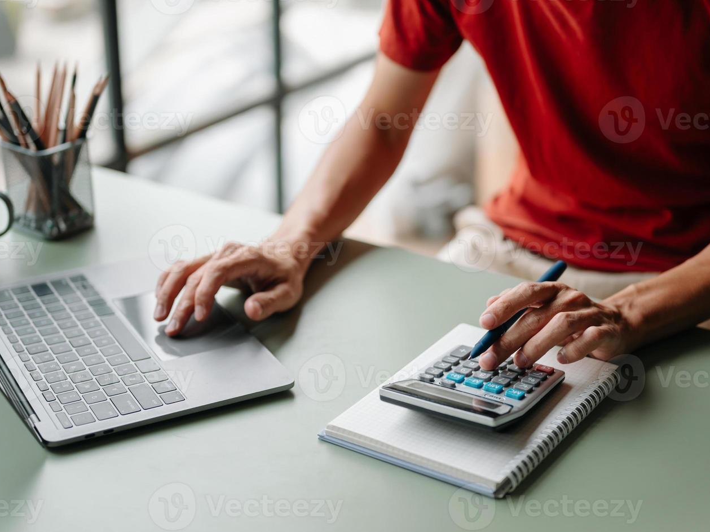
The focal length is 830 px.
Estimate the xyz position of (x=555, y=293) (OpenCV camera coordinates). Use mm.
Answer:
(215, 29, 889)

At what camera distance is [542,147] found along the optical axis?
1.34 meters

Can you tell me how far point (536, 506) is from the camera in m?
0.68

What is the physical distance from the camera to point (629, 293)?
0.97 meters

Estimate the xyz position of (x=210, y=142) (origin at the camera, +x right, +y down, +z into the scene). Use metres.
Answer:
(-0.49, -0.42, 2.82)

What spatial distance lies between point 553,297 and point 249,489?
0.39m

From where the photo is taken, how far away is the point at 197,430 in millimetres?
782

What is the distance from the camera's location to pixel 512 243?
1465 mm

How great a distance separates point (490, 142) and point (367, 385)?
253 centimetres

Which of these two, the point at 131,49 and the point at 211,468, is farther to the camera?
the point at 131,49

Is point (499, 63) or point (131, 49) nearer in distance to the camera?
point (499, 63)

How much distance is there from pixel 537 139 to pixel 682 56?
0.90 ft

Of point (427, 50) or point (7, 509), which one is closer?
point (7, 509)

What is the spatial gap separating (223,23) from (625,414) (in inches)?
90.6

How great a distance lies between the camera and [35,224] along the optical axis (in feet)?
3.98

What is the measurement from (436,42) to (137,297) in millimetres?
628

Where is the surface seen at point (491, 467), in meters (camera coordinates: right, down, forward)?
(0.12, 0.17, 0.70)

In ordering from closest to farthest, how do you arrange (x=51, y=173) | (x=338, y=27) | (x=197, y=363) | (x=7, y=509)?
(x=7, y=509)
(x=197, y=363)
(x=51, y=173)
(x=338, y=27)

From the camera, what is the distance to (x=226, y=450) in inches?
29.7

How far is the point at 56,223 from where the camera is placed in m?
1.20

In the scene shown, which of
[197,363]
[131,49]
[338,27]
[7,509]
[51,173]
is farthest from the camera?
[338,27]

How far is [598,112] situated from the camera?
1241 millimetres

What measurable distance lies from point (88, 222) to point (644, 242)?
853mm
